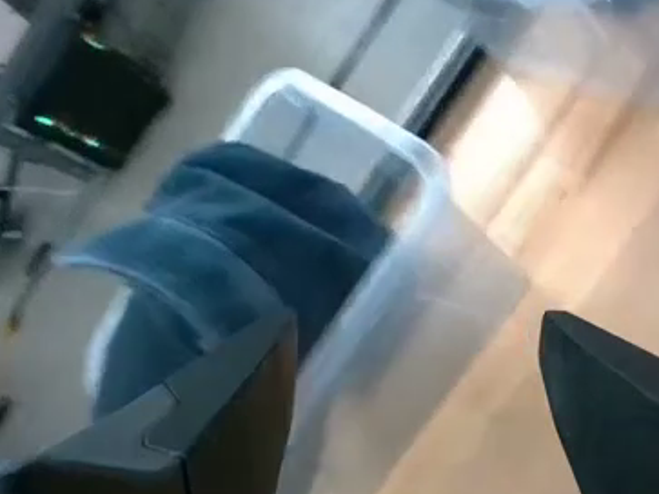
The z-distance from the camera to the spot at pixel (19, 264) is 125.1 inches.
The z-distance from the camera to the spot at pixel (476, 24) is 15.2 inches.
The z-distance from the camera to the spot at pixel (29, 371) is 105.8 inches.
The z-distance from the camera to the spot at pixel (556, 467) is 13.1 inches.
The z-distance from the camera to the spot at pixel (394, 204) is 18.1 inches.
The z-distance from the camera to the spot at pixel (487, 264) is 13.5 inches.
